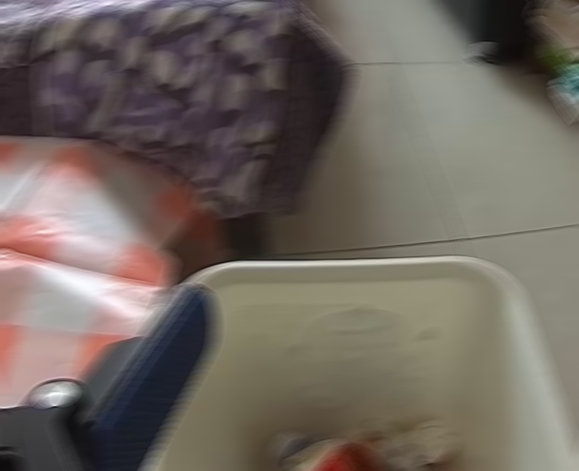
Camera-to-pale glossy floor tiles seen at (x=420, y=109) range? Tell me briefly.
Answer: 956 millimetres.
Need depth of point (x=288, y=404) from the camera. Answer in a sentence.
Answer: It's 445 millimetres away.
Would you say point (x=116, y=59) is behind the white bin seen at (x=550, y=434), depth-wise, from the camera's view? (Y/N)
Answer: Y.
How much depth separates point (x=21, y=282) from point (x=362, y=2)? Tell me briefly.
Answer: 1118 millimetres more distance.
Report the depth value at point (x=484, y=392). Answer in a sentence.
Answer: The camera is 342 millimetres from point (x=484, y=392).
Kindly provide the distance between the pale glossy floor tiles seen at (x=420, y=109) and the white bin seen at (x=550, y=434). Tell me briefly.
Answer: 824 millimetres
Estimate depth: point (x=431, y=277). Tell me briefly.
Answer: Somewhere near 327 millimetres.
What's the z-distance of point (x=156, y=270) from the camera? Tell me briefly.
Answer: 377 millimetres.
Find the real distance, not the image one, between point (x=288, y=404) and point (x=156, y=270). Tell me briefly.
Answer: Somewhere around 172 millimetres.
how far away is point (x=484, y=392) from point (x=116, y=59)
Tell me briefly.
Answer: Looks like 457 millimetres.
